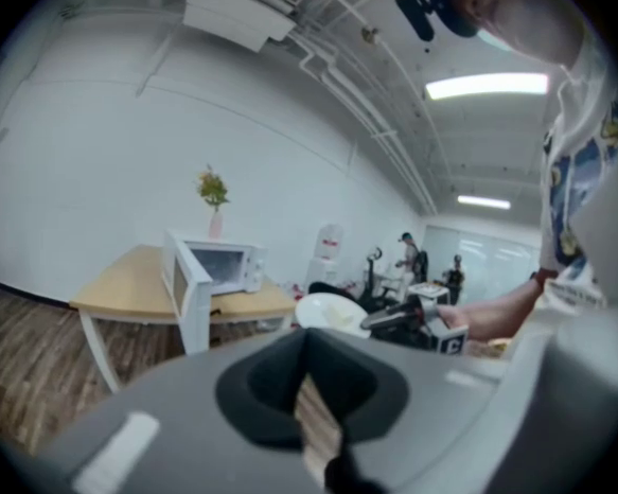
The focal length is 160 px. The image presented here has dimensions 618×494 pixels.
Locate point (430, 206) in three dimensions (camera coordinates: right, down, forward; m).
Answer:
(3.651, -1.231, 4.078)

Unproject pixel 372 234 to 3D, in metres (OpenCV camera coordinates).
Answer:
(1.249, -0.241, 3.023)

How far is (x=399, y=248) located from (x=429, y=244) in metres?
1.587

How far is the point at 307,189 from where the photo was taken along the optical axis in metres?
1.887

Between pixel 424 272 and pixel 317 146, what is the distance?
2.657 meters

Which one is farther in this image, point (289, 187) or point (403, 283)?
point (403, 283)

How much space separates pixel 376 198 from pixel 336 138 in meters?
1.418

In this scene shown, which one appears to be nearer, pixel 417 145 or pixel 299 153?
pixel 299 153

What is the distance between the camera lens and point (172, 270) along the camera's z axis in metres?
0.453

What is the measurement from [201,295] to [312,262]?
1.857 meters

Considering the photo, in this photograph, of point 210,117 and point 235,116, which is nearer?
point 210,117

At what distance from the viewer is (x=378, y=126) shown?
190.9cm

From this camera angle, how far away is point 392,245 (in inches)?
148.34

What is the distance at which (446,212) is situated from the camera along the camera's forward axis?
13.869ft

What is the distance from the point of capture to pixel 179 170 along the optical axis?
1029 mm

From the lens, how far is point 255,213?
1.542 metres

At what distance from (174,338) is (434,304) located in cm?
166.6

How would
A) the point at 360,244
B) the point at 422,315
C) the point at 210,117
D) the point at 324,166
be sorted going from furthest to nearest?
the point at 360,244, the point at 324,166, the point at 210,117, the point at 422,315

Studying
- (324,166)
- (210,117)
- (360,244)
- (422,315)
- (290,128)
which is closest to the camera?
(422,315)

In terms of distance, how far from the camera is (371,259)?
206.0 cm

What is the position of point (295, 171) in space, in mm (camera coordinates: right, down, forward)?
(-155, -875, 1736)

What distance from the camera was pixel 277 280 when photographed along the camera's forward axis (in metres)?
1.846

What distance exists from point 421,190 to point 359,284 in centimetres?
284.7
